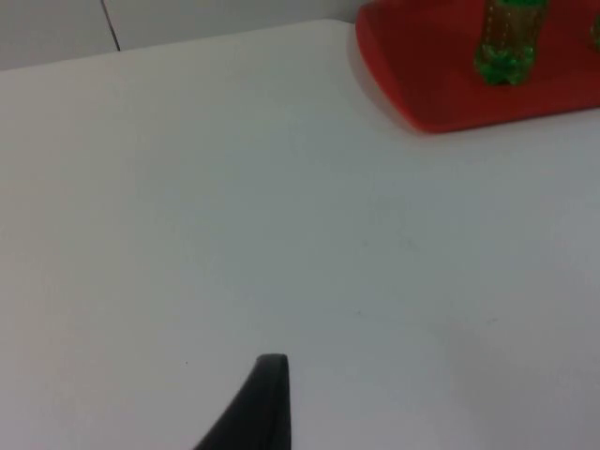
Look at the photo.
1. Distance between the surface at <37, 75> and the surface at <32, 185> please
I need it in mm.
Approx. 196 mm
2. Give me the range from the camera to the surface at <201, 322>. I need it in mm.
Approx. 468 mm
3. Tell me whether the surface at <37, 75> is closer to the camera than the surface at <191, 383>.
No
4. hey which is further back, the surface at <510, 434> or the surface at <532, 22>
The surface at <532, 22>
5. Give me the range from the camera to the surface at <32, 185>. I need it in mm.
Approx. 580 mm
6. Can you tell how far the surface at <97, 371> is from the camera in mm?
Approx. 444 mm
